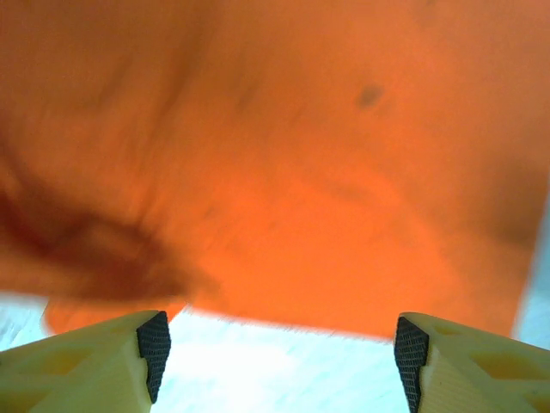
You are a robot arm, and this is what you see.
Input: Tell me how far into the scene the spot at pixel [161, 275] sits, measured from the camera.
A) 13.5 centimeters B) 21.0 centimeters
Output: B) 21.0 centimeters
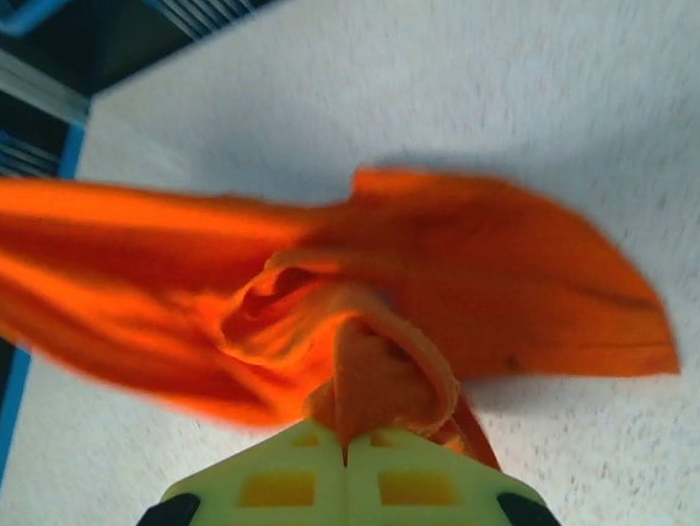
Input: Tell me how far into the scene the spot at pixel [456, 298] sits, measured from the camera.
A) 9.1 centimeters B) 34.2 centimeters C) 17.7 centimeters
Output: B) 34.2 centimeters
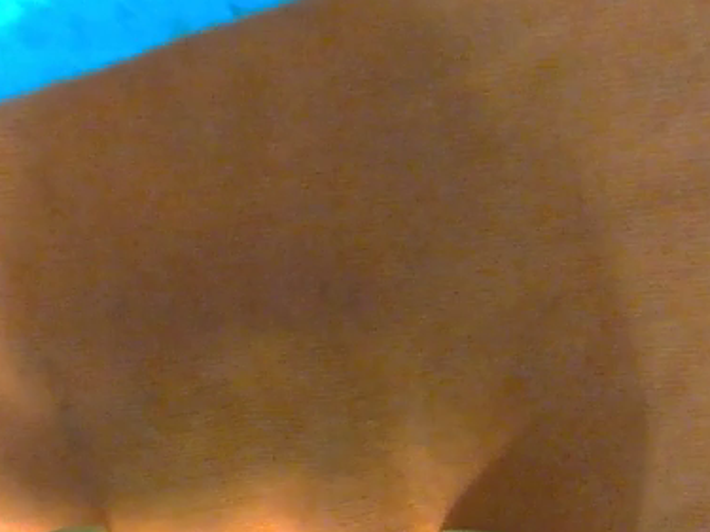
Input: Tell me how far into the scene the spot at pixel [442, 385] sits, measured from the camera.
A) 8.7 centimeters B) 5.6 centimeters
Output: A) 8.7 centimeters
